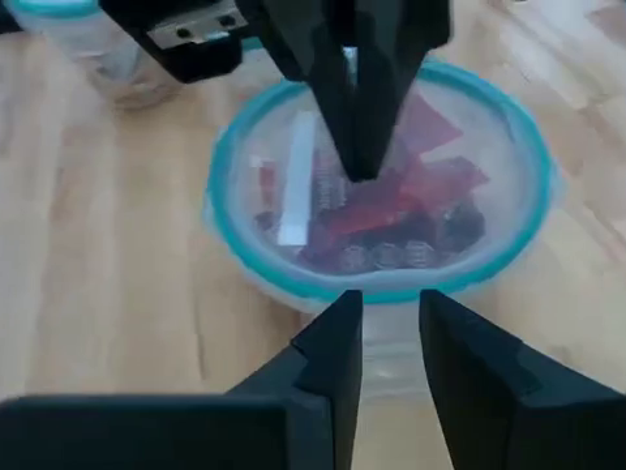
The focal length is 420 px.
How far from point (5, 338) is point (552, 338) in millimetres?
326

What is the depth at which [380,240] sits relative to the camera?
191 millimetres

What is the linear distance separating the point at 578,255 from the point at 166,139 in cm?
33.8

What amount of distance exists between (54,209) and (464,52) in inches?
15.56

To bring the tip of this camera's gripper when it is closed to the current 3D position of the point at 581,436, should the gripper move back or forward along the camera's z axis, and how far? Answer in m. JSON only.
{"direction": "back", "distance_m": 0.066}

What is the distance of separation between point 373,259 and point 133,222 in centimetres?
20.9

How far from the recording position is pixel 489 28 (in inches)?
17.37

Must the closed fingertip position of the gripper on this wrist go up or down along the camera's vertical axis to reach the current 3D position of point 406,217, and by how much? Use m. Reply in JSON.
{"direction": "up", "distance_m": 0.028}

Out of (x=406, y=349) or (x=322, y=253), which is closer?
(x=322, y=253)

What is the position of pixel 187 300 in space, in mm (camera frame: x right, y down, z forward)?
(-78, 42, 275)

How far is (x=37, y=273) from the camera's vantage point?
0.306 meters

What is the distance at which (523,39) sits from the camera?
419 mm

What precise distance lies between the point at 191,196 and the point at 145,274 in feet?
0.236

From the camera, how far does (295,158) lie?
21.3 cm

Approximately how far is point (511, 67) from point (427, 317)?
0.384 metres

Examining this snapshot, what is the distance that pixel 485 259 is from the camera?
16.3 centimetres

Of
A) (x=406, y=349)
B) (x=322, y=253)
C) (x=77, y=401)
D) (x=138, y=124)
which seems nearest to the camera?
(x=77, y=401)

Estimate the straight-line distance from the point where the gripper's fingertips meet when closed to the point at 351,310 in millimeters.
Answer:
22

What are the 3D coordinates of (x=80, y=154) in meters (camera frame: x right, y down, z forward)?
(-0.199, -0.069, 0.384)

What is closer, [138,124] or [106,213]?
[106,213]

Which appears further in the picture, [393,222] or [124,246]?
[124,246]

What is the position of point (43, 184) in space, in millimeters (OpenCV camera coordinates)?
(-217, -41, 365)

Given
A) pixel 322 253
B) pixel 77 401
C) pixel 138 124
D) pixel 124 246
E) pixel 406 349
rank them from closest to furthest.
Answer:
1. pixel 77 401
2. pixel 322 253
3. pixel 406 349
4. pixel 124 246
5. pixel 138 124

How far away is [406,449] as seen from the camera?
0.665ft

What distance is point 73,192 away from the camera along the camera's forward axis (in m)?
0.353

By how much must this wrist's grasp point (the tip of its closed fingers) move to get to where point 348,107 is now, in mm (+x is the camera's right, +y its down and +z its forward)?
(-9, -65, 41)

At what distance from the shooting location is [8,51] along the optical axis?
524 millimetres
